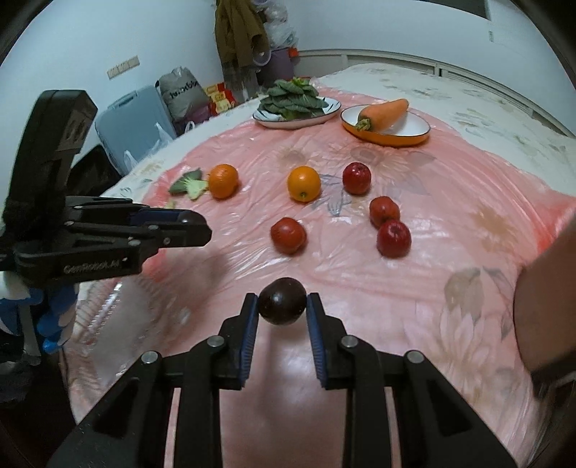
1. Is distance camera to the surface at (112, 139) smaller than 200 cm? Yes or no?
yes
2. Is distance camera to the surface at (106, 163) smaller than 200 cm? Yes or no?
yes
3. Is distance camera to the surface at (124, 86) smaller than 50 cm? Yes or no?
no
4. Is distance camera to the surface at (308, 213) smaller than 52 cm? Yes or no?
yes
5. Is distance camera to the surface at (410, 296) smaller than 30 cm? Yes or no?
yes
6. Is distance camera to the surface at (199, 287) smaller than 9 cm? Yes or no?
no
